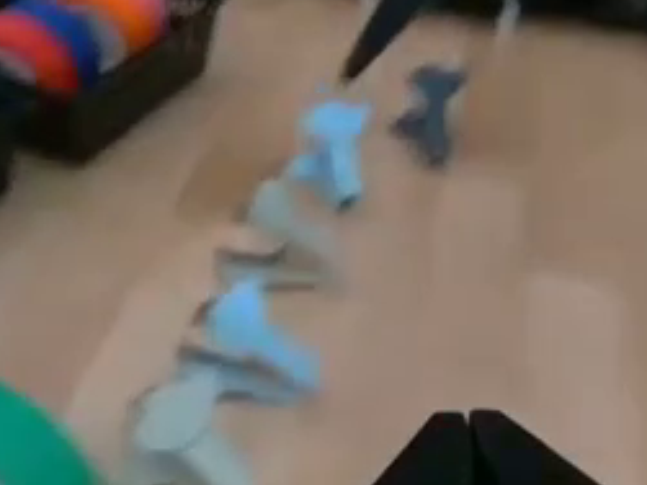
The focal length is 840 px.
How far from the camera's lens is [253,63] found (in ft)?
1.903

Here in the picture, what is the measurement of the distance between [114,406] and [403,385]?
0.122 meters

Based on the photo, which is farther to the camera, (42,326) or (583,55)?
(583,55)

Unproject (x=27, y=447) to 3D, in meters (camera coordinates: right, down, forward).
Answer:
(-0.091, 0.064, 0.261)

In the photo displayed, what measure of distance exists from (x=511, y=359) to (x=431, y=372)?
0.130 ft

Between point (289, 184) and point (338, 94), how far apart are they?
4.27 inches

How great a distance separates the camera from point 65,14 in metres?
0.483

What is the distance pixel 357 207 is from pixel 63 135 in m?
0.160

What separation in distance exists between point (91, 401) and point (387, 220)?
184 millimetres

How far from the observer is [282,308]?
1.296 ft

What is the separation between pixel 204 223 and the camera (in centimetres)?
44.1

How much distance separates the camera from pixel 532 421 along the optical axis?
13.71 inches

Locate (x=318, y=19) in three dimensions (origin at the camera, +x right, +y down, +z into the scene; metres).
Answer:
(-0.003, -0.165, 0.637)

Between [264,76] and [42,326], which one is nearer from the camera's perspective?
[42,326]

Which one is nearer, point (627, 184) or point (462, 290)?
point (462, 290)

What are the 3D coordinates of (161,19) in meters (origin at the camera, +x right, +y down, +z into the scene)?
(-0.097, -0.135, 0.526)

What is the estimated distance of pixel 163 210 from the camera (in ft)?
1.467

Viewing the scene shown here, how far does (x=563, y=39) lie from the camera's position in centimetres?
63.6

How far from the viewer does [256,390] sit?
350 millimetres

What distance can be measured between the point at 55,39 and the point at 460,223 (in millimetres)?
240

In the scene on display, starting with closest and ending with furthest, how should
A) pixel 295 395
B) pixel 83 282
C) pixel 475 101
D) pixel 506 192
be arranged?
pixel 295 395 < pixel 83 282 < pixel 506 192 < pixel 475 101

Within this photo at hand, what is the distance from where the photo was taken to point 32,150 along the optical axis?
48.1cm

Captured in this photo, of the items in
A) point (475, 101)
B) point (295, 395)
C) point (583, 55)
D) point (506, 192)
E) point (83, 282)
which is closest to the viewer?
point (295, 395)
